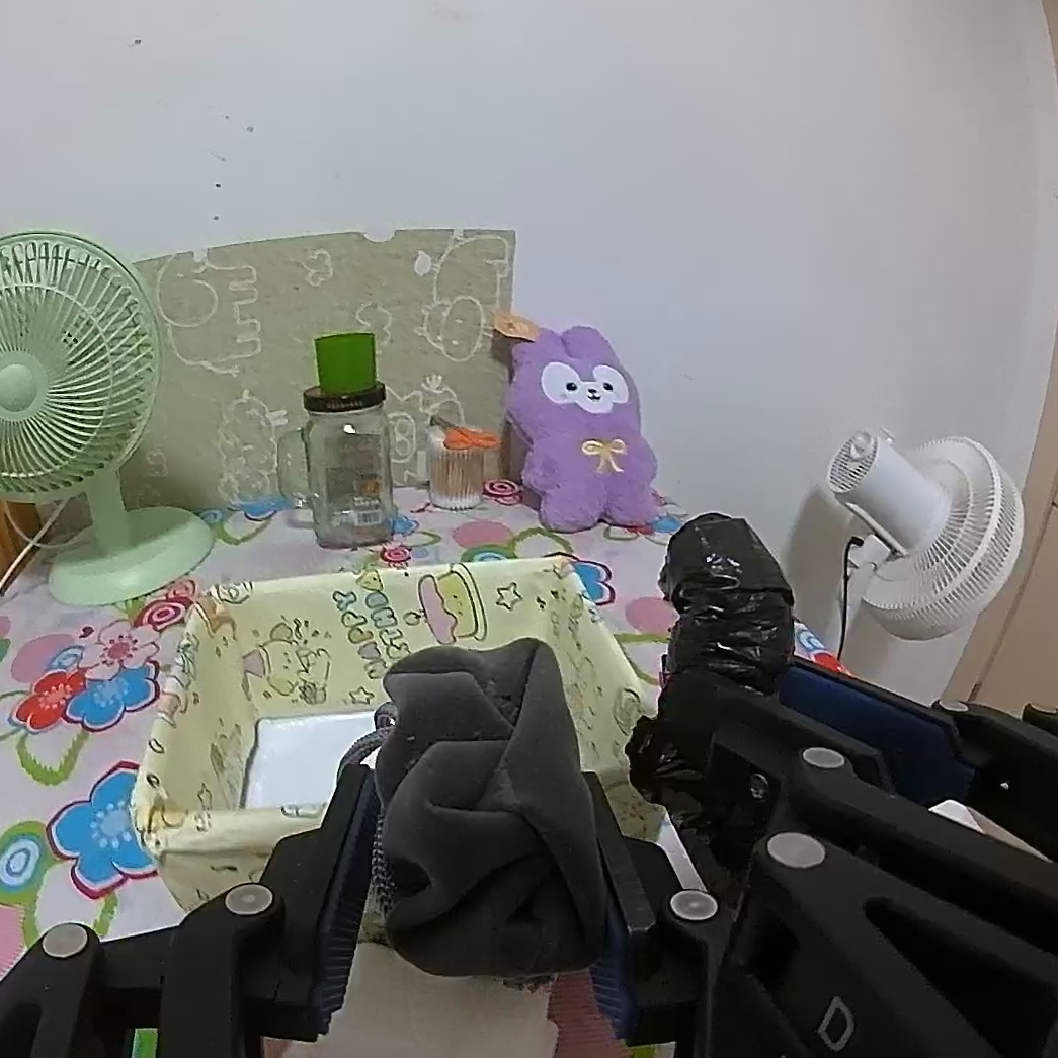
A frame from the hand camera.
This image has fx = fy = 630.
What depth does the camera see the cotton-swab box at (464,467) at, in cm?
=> Approximately 60.4 cm.
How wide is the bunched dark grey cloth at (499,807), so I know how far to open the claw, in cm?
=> I'd say 3.0 cm.
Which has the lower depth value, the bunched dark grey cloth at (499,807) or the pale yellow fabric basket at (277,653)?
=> The bunched dark grey cloth.
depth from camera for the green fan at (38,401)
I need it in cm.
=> Approximately 34.6 cm.
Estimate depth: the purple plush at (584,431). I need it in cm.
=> About 56.3 cm from the camera.
